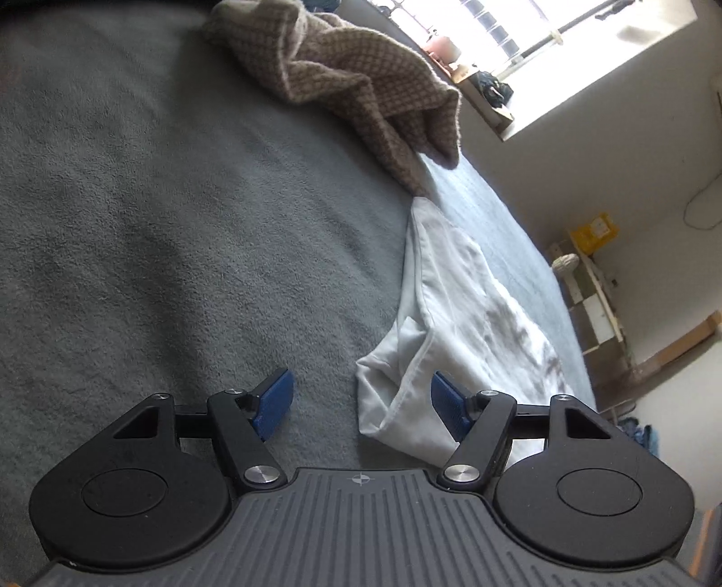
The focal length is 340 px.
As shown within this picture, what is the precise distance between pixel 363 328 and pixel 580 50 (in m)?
2.291

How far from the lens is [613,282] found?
5.667ft

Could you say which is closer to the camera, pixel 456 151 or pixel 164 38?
pixel 164 38

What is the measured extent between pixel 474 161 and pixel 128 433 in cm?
180.9

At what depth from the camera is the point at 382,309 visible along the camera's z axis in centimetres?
24.7

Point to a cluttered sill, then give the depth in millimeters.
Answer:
(488, 90), 1486 millimeters

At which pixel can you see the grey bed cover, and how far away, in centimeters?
(181, 203), 16.2 centimeters

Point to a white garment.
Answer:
(456, 325)

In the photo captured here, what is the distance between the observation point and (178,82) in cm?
20.3

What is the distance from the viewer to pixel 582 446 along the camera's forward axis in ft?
0.198

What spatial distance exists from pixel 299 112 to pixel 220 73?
96 millimetres

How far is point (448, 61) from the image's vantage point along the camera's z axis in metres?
1.531

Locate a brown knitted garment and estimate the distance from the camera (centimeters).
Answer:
(361,77), 32.9 centimeters

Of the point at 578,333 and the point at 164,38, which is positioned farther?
the point at 578,333

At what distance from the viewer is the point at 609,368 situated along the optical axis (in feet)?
4.789

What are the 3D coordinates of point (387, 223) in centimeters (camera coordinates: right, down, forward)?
(2.4, -7.0, 32.3)

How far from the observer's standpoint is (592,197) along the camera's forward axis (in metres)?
1.578

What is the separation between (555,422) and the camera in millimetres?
74

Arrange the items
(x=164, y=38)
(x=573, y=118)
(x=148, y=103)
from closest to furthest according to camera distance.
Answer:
(x=148, y=103)
(x=164, y=38)
(x=573, y=118)

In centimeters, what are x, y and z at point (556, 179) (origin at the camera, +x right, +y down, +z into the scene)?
(107.1, -64.2, 156.3)

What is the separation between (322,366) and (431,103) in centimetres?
38.3
